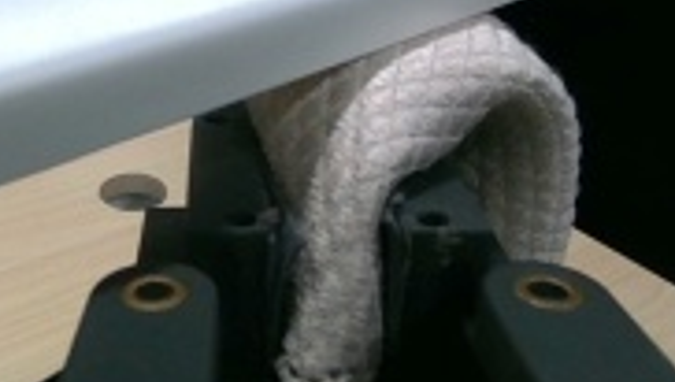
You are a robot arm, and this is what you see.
Based on this photo, what's the distance between the spot at pixel column 346, row 135 and the white quilted cloth near column 402, row 116, in centimetres? Just the number.
0.6
Taking 10 cm as the threshold, is the spot at pixel column 435, row 242 beyond it from the camera?
No
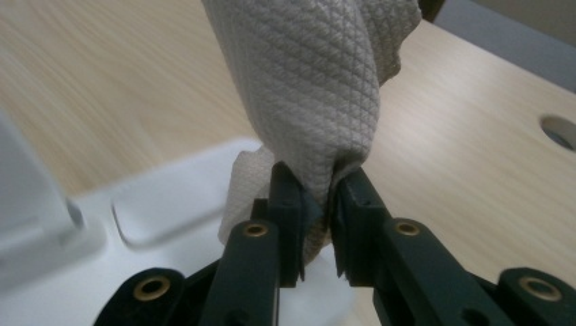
Based on this photo, what's the distance between the cloth near column 313, row 88 and the spot at pixel column 349, row 67, in centimetres? Just the number.
1.1
Taking 10 cm as the threshold, is the cloth near column 313, row 88 beyond it from the camera?
No
